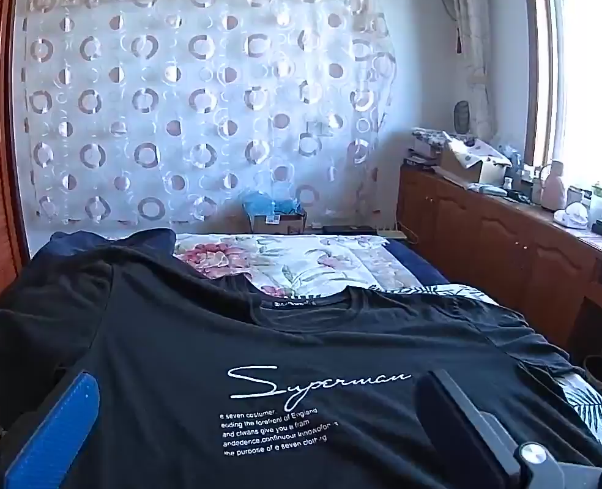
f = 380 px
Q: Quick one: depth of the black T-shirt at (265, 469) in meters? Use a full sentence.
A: In this image, the depth of the black T-shirt at (265, 469) is roughly 0.26 m.
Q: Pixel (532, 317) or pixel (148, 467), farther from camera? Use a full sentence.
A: Between pixel (532, 317) and pixel (148, 467), the one lying at greater depth is pixel (532, 317).
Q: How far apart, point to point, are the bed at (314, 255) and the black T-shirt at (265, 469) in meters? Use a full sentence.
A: Measured point to point, the bed at (314, 255) and the black T-shirt at (265, 469) are 1.19 m apart.
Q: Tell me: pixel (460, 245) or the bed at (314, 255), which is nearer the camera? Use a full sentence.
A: Between pixel (460, 245) and the bed at (314, 255), the one more in the foreground is the bed at (314, 255).
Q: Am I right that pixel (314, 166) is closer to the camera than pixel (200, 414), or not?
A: no
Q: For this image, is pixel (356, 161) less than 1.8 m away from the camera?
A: no
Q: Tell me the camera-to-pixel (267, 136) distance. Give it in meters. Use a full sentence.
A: The camera sees pixel (267, 136) at a depth of 2.07 m.
